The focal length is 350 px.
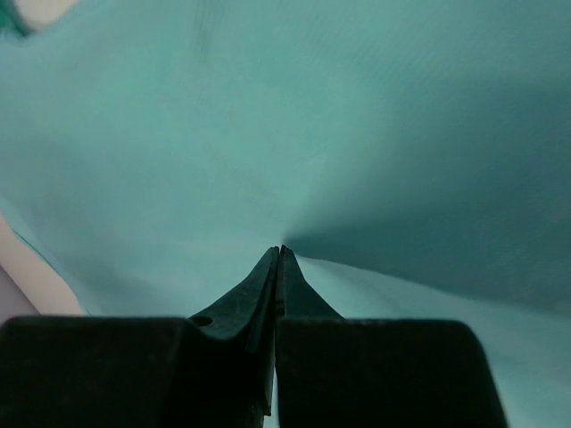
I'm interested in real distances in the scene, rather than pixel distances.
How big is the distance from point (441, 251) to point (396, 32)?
0.225ft

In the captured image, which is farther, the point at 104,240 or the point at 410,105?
the point at 104,240

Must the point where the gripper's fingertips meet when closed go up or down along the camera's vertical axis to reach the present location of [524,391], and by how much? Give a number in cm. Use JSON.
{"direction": "down", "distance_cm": 4.9}

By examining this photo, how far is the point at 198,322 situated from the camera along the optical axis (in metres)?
0.073

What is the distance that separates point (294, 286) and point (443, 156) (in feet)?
0.181

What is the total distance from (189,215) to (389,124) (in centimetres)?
11.7

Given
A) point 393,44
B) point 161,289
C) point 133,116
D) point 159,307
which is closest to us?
point 393,44

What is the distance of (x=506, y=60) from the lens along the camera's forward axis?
0.254ft

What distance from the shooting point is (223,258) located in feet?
0.615

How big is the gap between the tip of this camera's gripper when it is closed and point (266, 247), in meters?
0.016

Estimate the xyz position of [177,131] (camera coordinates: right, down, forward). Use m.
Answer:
(-0.049, -0.034, 0.149)

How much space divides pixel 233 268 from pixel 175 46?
11.1cm

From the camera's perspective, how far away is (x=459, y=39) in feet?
0.263

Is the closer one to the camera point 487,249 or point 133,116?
point 487,249

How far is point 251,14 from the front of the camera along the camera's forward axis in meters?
0.103

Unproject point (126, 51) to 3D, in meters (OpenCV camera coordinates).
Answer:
(-0.066, -0.064, 0.137)

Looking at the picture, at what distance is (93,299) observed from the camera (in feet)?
1.236

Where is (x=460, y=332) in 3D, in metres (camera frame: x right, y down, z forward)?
(0.016, 0.012, 0.033)

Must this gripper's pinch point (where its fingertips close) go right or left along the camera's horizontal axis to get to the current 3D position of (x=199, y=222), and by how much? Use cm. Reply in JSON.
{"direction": "left", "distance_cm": 4.3}

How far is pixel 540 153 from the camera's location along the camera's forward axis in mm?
85

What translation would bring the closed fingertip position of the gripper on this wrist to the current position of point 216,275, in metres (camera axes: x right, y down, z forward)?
(-0.039, 0.018, 0.052)

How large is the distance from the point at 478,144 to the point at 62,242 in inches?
13.83

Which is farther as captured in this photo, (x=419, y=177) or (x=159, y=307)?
(x=159, y=307)

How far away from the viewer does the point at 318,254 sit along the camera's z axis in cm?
14.8

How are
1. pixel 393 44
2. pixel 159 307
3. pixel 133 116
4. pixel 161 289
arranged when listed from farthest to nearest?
pixel 159 307
pixel 161 289
pixel 133 116
pixel 393 44

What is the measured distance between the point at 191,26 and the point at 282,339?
116 millimetres

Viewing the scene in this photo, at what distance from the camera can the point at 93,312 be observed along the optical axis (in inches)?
15.94
